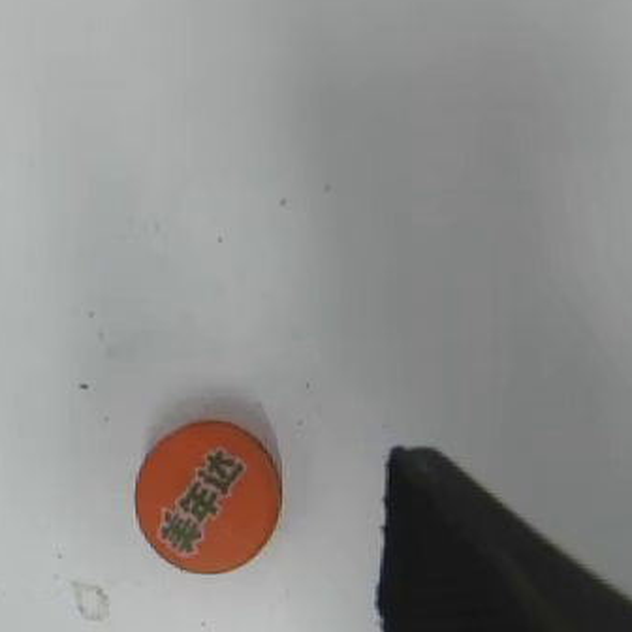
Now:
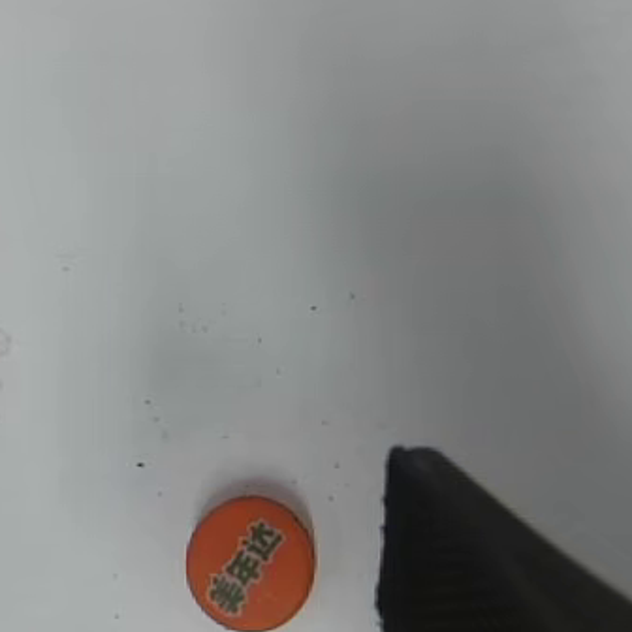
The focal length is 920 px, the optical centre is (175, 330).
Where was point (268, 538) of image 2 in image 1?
[227, 469]
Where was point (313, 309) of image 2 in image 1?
[281, 204]
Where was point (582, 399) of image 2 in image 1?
[589, 305]
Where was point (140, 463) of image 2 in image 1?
[82, 384]
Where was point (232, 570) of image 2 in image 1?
[186, 505]
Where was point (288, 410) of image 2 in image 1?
[252, 323]
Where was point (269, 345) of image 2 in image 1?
[230, 247]
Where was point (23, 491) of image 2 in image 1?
out of view
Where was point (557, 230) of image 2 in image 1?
[567, 107]
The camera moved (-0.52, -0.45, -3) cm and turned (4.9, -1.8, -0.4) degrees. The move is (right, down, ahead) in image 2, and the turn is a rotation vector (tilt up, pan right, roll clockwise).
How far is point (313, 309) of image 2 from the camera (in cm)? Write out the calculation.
Same point in image 1: (281, 204)
Lens distortion: small
Corrected for the turn = (281, 204) rotated by (-4.9, 1.8, 0.4) degrees = (310, 284)
Parallax in y = 284 - 309 = -25 px
Pixels from centre = 284 - 330 = -46 px
Depth = (focal length * move down - pixels from centre * move ahead) / parallax = (920 * (-0.45) - (-46) * (-3)) / (-25) = (-414 - 138) / (-25) = -552 / (-25) = 22.1 cm
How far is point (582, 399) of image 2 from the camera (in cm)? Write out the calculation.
Same point in image 1: (589, 305)
Lens distortion: small
Corrected for the turn = (589, 305) rotated by (-4.9, 1.8, 0.4) degrees = (625, 387)
Parallax in x = 625 - 582 = 43 px
Pixels from centre = 625 - 175 = 450 px
Depth = (focal length * move right - pixels from centre * move ahead) / parallax = (920 * (-0.52) - 450 * (-3)) / 43 = (-478.4 - (-1350)) / 43 = 871.6 / 43 = 20.3 cm
